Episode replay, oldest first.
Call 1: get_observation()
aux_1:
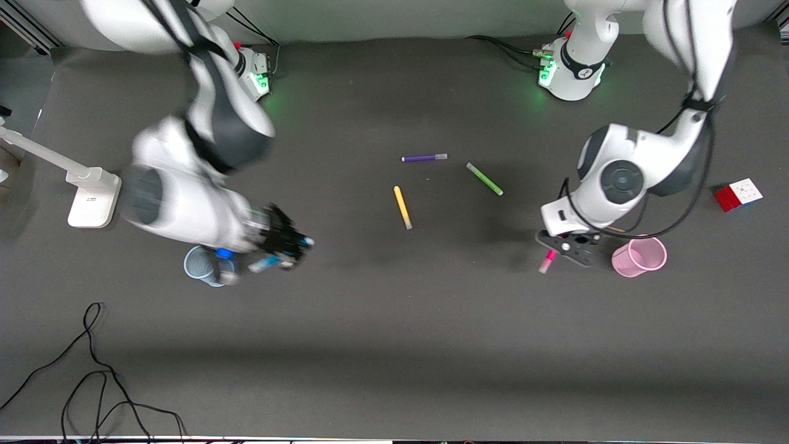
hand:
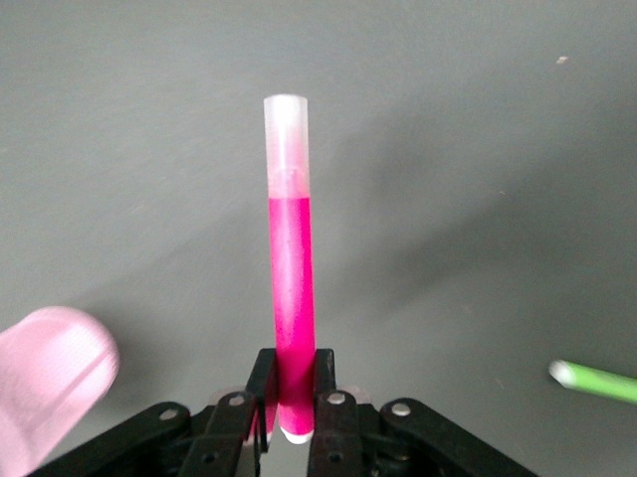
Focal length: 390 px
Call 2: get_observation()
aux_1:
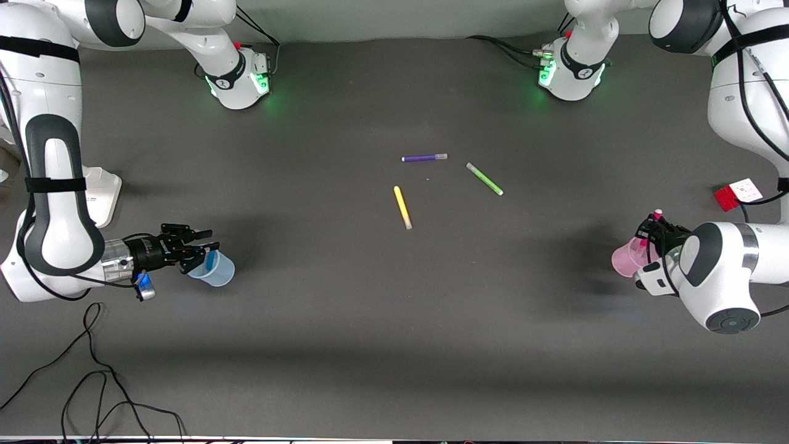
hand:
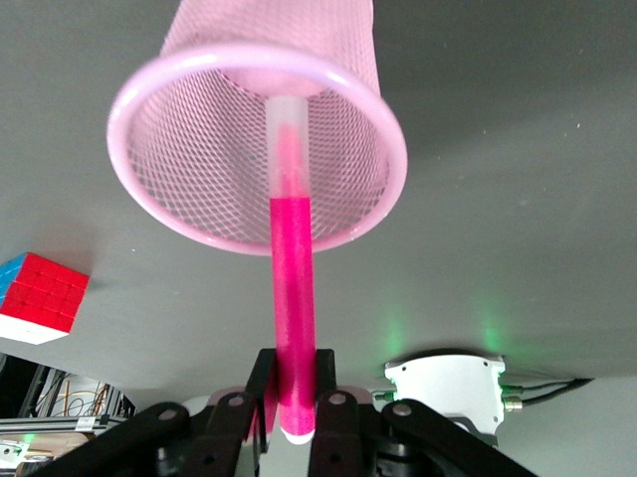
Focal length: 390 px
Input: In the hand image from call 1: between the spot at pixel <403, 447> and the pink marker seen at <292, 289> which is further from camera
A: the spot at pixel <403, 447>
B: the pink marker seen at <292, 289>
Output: B
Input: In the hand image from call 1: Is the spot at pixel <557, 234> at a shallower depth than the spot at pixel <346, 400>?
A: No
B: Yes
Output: A
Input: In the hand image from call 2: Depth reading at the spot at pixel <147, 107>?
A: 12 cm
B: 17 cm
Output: A
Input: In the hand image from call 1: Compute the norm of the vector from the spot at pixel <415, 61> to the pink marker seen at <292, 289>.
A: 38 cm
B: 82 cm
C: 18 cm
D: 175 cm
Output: C
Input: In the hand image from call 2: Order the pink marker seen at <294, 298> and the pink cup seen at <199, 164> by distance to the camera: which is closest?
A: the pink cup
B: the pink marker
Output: B
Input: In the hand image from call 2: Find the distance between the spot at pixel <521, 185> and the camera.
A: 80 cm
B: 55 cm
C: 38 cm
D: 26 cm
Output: D
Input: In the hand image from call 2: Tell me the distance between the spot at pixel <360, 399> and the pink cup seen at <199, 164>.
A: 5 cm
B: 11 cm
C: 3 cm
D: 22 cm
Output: B
